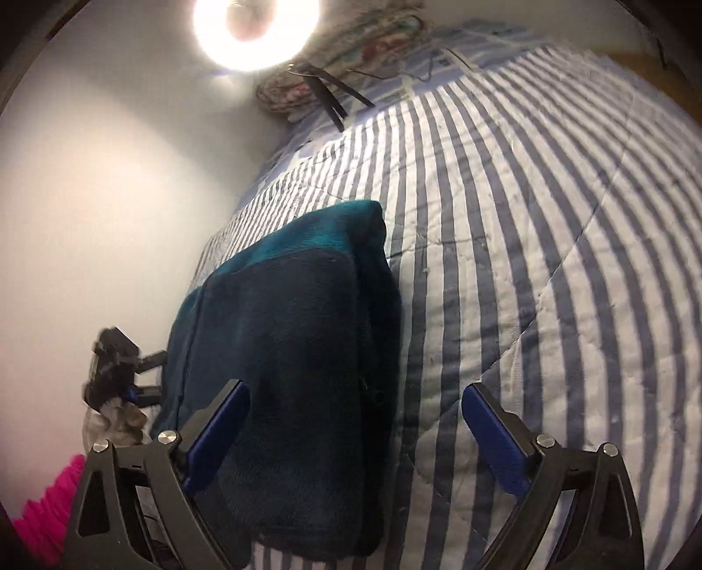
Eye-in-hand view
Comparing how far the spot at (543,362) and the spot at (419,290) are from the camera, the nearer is the spot at (543,362).
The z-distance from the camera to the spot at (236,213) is 75.3 cm.
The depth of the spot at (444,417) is 12.8 cm.
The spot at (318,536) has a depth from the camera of 8.3 cm.
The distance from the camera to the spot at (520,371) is 11.5 cm.
